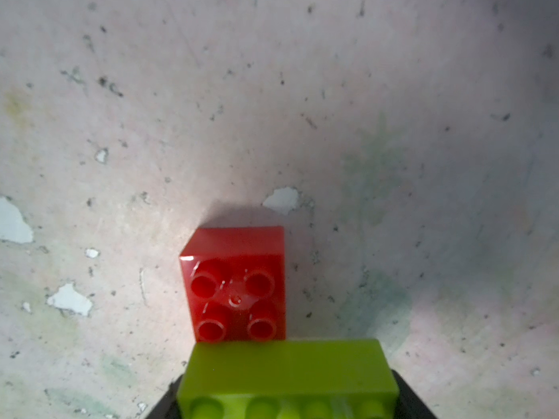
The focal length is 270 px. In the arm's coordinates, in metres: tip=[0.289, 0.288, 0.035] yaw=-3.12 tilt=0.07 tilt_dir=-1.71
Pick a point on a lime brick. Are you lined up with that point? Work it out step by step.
Lime brick: at (288, 389)
Going straight down, the gripper lands at: (282, 382)
Gap right in the picture: about 0.000 m
Gap up in the picture: about 0.020 m (measured in the arm's xy plane; from this camera angle, the point appears below the landing spot)
Picture right, in the arm's axes = (cos(yaw), sin(yaw)) = (cos(-3.12), sin(-3.12)) = (-1.000, -0.022)
Picture up, in the arm's axes = (-sin(yaw), cos(yaw)) = (0.022, -1.000)
Move = gap right * picture right + gap up * picture up = 0.000 * (-1.000, -0.022) + 0.020 * (0.022, -1.000) = (0.000, -0.020) m
Target = tip + move = (0.289, 0.288) + (0.000, -0.020) = (0.289, 0.268) m
Distance to move = sqrt(0.000^2 + (-0.020)^2) = 0.02000 m
Lined up (within 0.02 m)? 0.02000 >= 0.02, so no
